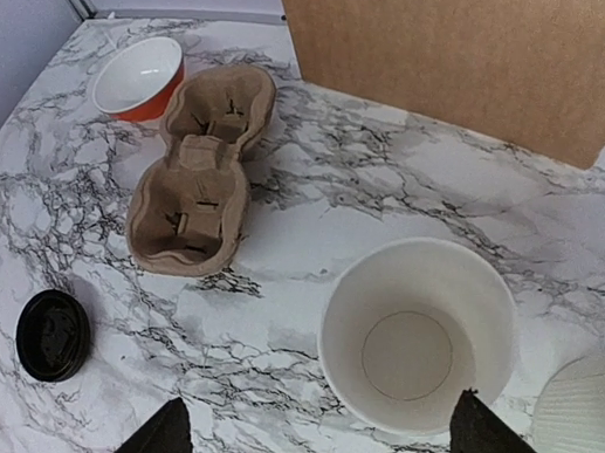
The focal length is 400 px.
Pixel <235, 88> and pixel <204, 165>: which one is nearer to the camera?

pixel <204, 165>

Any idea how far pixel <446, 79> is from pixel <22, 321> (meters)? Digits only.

0.462

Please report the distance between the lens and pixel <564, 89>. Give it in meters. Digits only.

0.245

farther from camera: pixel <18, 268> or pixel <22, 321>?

pixel <18, 268>

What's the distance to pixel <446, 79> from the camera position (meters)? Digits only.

0.310

